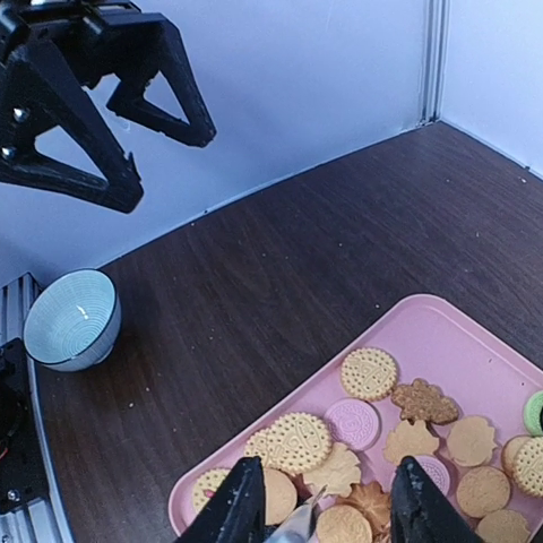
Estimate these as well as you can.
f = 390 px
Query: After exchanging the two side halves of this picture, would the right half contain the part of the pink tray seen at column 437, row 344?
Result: No.
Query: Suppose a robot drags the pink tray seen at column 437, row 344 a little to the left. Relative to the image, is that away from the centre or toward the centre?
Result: Toward the centre.
